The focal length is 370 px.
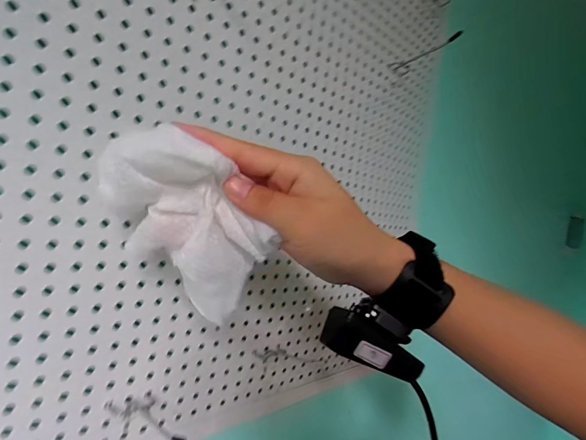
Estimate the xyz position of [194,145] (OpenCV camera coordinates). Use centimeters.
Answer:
(-5.3, -4.0, 19.6)

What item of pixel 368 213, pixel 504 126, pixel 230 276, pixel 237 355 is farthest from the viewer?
pixel 504 126

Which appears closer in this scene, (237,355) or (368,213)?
(237,355)

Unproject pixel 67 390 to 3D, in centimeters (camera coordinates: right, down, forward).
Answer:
(-16.5, 12.4, 26.7)

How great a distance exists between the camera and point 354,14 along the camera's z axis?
16.31 inches

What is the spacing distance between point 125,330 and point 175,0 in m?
0.260

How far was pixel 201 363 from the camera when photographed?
346mm

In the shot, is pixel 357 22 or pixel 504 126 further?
pixel 504 126

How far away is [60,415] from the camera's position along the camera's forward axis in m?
0.266

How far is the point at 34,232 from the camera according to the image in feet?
0.787

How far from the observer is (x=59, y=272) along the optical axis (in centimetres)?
25.3

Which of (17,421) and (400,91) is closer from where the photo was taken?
(17,421)

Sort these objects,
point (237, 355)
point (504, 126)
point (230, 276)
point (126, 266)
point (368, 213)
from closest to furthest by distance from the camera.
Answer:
point (230, 276) < point (126, 266) < point (237, 355) < point (368, 213) < point (504, 126)

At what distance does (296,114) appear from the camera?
186 millimetres

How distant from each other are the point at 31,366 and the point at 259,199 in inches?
7.75

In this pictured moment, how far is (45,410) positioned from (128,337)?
0.069m

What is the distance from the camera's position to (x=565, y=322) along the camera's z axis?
255 millimetres

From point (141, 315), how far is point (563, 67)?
49.6cm

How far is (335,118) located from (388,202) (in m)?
0.162

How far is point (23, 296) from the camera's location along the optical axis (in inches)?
9.48

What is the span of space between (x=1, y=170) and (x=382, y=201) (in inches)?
16.38

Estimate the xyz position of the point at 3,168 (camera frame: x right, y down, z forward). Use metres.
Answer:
(-0.178, -0.032, 0.225)

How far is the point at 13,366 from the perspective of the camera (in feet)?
0.796
